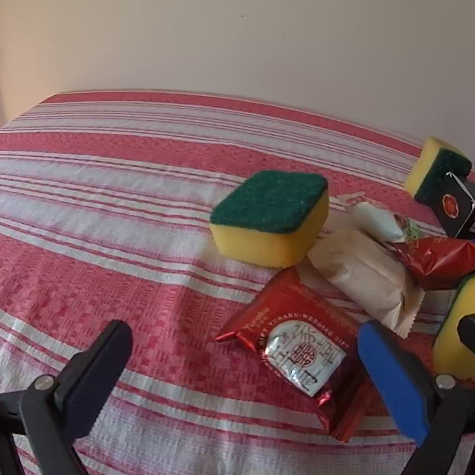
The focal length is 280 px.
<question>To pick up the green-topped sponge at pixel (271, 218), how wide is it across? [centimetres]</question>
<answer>7.1 cm</answer>
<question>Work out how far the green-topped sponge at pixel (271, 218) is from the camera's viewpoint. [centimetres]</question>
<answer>15.7 cm</answer>
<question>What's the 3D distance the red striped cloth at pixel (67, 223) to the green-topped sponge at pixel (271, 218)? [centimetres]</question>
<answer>14.4 cm</answer>
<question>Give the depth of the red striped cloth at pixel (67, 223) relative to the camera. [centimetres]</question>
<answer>17.6 cm</answer>
